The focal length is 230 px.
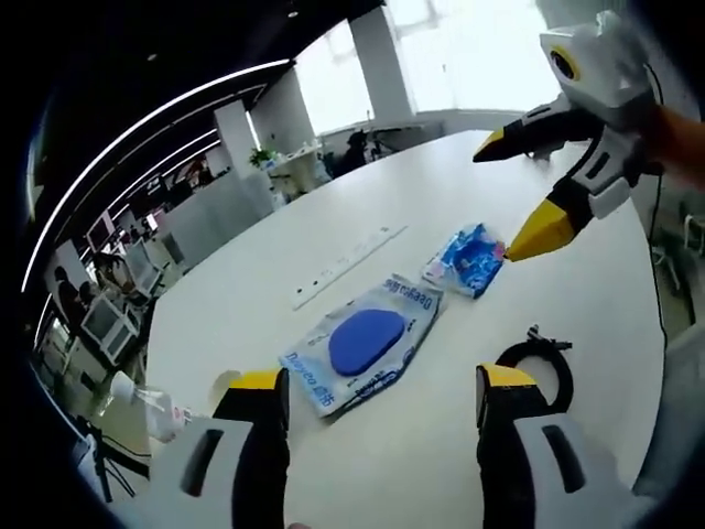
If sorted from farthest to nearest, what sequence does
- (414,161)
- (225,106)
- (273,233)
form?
(225,106) → (414,161) → (273,233)

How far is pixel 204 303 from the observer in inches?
18.98

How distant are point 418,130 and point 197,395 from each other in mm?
2492

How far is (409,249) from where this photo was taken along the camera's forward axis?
1.440ft

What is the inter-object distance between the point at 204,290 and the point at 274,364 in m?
0.420

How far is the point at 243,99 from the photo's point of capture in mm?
3849

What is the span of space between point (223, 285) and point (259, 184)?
1.348 m

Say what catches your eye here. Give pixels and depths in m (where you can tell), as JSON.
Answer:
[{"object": "plastic bottle", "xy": [150, 403]}, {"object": "coiled black cable", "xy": [540, 358]}, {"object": "white table", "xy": [550, 297], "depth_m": 0.269}, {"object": "long white strip", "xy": [348, 265], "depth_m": 0.446}]

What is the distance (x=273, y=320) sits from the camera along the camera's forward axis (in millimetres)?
377

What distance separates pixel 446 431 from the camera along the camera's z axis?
7.35 inches

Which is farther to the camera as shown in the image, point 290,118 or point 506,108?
point 290,118

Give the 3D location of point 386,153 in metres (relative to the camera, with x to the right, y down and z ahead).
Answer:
(0.140, -1.527, 2.748)

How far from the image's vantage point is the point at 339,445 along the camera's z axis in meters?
0.197

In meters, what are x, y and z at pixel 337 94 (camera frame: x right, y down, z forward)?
(-0.589, -2.778, 2.843)

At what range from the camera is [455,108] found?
1.938 metres

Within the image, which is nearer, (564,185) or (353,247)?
(564,185)

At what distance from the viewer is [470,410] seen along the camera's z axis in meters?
0.196

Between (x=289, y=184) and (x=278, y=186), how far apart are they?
33.9 cm
